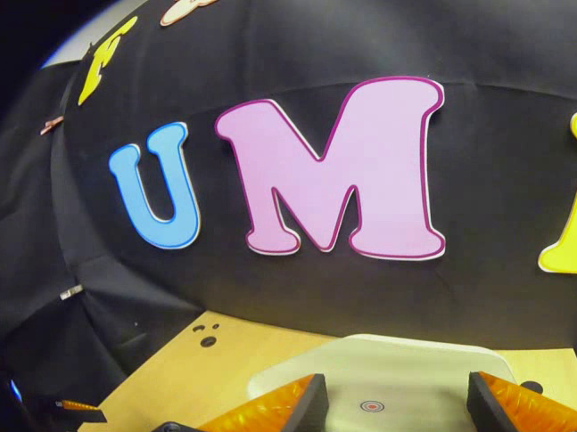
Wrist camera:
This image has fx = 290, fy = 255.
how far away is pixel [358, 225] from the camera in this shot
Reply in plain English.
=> I'd say 401 millimeters.
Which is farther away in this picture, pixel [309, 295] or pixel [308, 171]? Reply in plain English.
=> The more distant is pixel [309, 295].
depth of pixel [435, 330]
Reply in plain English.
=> It's 433 millimeters away.
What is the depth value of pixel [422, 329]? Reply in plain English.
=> Around 444 millimeters.
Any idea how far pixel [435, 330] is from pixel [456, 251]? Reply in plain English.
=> They're about 209 millimeters apart.
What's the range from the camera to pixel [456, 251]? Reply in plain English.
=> The camera is 344 millimeters from pixel [456, 251].
